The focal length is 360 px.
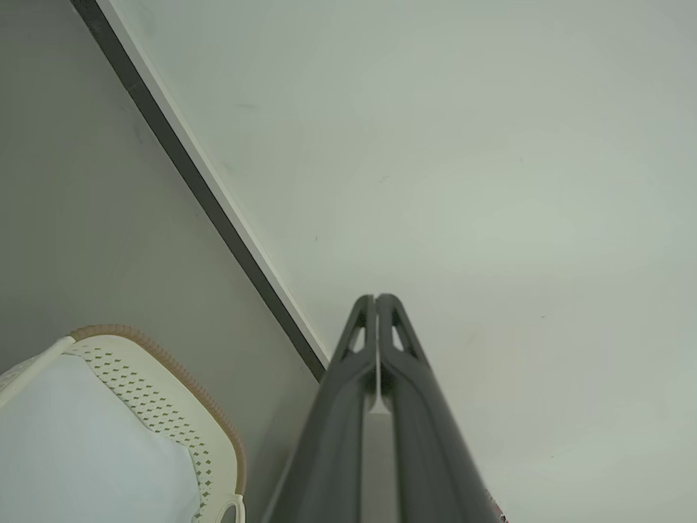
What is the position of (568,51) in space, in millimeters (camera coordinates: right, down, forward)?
(326, -313, 506)

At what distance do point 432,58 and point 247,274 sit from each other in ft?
1.84

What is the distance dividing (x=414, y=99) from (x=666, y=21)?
36.9 cm

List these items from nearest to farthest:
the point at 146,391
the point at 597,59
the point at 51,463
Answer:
the point at 51,463, the point at 146,391, the point at 597,59

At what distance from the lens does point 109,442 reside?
0.42 m

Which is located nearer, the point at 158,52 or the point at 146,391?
the point at 146,391

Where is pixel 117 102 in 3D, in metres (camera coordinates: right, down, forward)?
(-0.395, -0.274, 0.629)

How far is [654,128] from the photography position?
1.736 feet

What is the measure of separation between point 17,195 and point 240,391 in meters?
0.47

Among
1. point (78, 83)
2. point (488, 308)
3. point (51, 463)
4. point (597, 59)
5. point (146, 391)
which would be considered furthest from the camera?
point (488, 308)

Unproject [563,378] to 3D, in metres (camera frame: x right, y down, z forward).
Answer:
(0.522, 0.283, 0.807)

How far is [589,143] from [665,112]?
4.52 inches

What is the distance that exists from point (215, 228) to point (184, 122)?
0.693 feet

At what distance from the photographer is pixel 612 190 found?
0.59 m

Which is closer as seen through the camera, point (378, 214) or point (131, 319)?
point (131, 319)

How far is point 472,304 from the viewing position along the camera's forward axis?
749mm

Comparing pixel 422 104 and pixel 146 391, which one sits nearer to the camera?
pixel 146 391

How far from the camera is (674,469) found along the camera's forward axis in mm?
885

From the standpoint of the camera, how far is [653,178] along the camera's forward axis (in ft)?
1.85

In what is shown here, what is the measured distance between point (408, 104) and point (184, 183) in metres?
0.46

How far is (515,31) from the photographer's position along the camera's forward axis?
20.03 inches

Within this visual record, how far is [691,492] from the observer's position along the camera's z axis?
0.92 meters

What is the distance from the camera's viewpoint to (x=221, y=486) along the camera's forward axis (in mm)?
463
